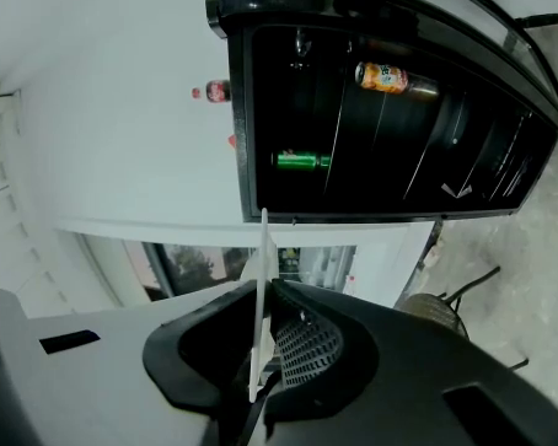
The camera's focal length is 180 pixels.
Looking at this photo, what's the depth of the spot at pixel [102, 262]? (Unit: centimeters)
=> 121.2
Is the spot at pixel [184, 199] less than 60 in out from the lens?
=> Yes
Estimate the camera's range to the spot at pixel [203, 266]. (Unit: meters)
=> 1.322
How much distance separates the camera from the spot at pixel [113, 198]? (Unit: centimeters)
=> 68.4
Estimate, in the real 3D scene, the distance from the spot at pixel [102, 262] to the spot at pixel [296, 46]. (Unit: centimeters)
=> 193.1
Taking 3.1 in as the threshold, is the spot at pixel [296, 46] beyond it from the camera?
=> Yes
